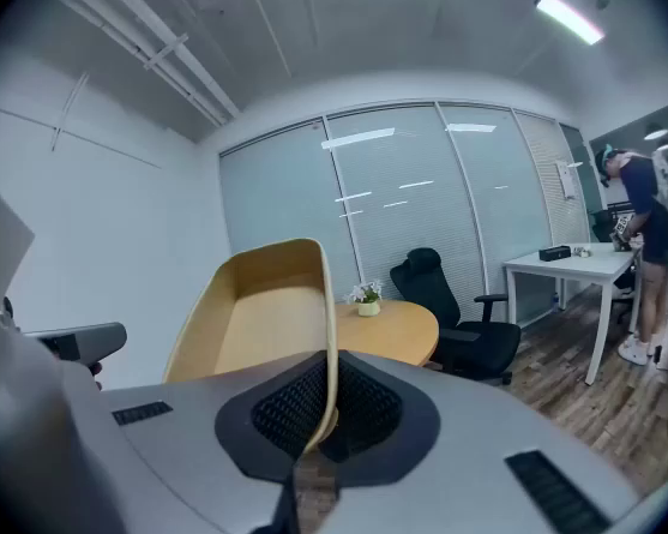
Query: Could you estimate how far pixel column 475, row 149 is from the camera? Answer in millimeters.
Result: 991
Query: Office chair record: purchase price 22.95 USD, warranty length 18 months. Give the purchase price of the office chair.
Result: 22.95 USD
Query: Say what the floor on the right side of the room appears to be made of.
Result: The floor appears to be made of wood or wood-look planks.
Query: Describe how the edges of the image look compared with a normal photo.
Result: curved by wide-angle distortion, with dark corners
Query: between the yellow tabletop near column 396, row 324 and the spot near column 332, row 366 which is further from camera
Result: yellow tabletop
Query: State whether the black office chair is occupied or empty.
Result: empty
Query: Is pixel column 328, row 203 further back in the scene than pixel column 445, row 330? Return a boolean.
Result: True
